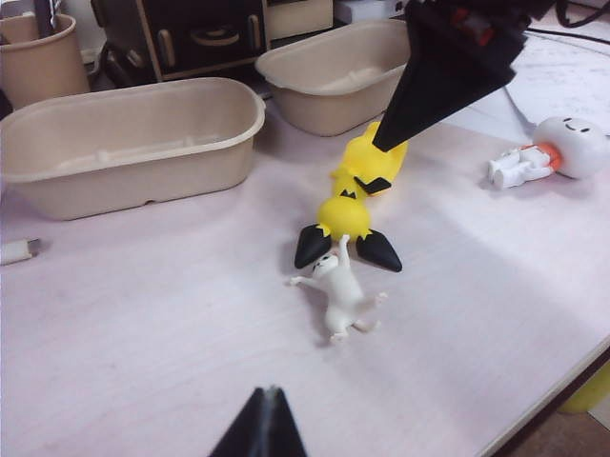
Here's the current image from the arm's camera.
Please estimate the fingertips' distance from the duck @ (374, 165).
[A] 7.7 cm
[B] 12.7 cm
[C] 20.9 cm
C
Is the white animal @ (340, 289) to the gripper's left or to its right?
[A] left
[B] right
B
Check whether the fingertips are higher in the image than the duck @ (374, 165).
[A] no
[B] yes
A
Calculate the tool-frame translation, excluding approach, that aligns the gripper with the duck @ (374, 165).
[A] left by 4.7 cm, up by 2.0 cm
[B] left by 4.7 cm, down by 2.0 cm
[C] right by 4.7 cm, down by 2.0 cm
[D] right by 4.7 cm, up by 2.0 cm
C
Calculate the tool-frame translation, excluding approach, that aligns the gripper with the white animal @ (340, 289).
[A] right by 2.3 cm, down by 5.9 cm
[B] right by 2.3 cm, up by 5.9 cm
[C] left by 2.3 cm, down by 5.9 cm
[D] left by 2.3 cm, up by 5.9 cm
A
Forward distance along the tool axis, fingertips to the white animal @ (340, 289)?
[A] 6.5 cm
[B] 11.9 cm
B
